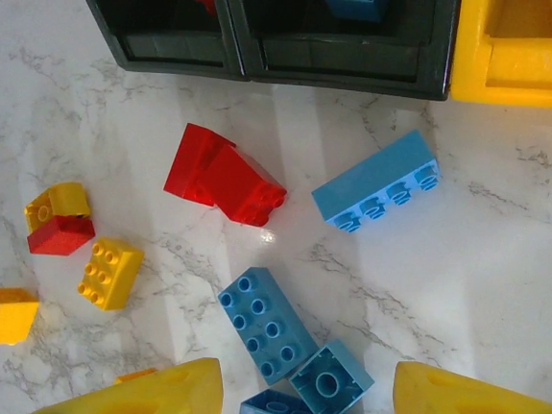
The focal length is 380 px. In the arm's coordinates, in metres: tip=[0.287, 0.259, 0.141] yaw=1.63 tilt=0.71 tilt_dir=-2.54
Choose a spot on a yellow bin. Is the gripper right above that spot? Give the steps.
Yellow bin: at (537, 81)
Spot straight below the gripper: (403, 334)
Gap right in the image ≈ 0.069 m
Gap up in the image ≈ 0.113 m
Image right, in the arm's axes = (cos(yaw), sin(yaw)) = (cos(1.63), sin(1.63)) = (-0.059, 0.998)
Image up, in the arm's axes = (-sin(yaw), cos(yaw)) = (-0.998, -0.059)
Move = gap right * image right + gap up * image up = 0.069 * (-0.059, 0.998) + 0.113 * (-0.998, -0.059) = (-0.117, 0.062) m
New position = tip + move = (0.287, 0.259) + (-0.117, 0.062) = (0.170, 0.321) m
Length of the move = sqrt((-0.117)^2 + 0.062^2) = 0.132 m
Lined up (within 0.02 m)? 0.132 >= 0.02, so no
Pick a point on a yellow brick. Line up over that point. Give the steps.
Yellow brick: at (109, 274)
Spot straight below the gripper: (403, 334)
Gap right in the image ≈ -0.207 m
Gap up in the image ≈ 0.036 m
Image right, in the arm's axes = (cos(yaw), sin(yaw)) = (cos(1.63), sin(1.63)) = (-0.059, 0.998)
Image up, in the arm's axes = (-sin(yaw), cos(yaw)) = (-0.998, -0.059)
Move = gap right * image right + gap up * image up = -0.207 * (-0.059, 0.998) + 0.036 * (-0.998, -0.059) = (-0.024, -0.209) m
New position = tip + move = (0.287, 0.259) + (-0.024, -0.209) = (0.263, 0.050) m
Length of the move = sqrt((-0.024)^2 + (-0.209)^2) = 0.210 m
Lined up to begin with (within 0.02 m)? 0.210 >= 0.02, so no
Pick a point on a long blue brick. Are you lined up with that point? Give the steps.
Long blue brick: at (375, 182)
Spot straight below the gripper: (403, 334)
Gap right in the image ≈ -0.004 m
Gap up in the image ≈ 0.078 m
Image right, in the arm's axes = (cos(yaw), sin(yaw)) = (cos(1.63), sin(1.63)) = (-0.059, 0.998)
Image up, in the arm's axes = (-sin(yaw), cos(yaw)) = (-0.998, -0.059)
Move = gap right * image right + gap up * image up = -0.004 * (-0.059, 0.998) + 0.078 * (-0.998, -0.059) = (-0.078, -0.009) m
New position = tip + move = (0.287, 0.259) + (-0.078, -0.009) = (0.209, 0.250) m
Length of the move = sqrt((-0.078)^2 + (-0.009)^2) = 0.079 m
Lined up (within 0.02 m)? 0.079 >= 0.02, so no
